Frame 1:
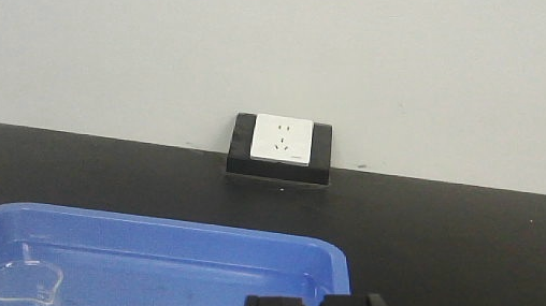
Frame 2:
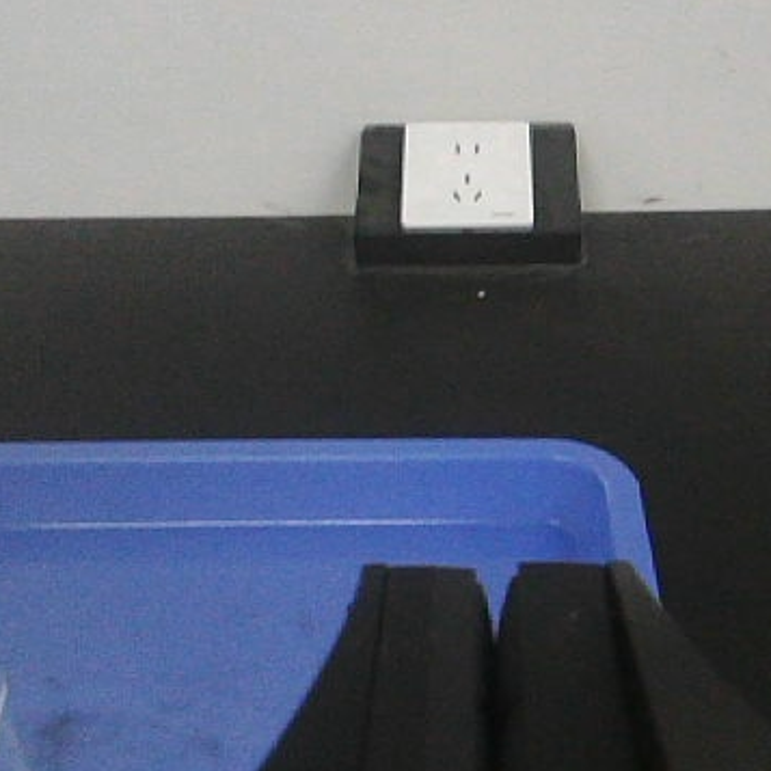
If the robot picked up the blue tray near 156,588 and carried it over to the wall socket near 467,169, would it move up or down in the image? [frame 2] up
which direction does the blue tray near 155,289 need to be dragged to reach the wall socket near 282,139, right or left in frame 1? right
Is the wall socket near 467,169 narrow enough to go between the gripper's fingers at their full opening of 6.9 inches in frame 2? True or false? true
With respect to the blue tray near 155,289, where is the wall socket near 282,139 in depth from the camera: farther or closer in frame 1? farther
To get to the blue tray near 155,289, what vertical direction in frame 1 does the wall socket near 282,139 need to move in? down
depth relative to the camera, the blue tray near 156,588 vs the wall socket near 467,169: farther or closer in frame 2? closer
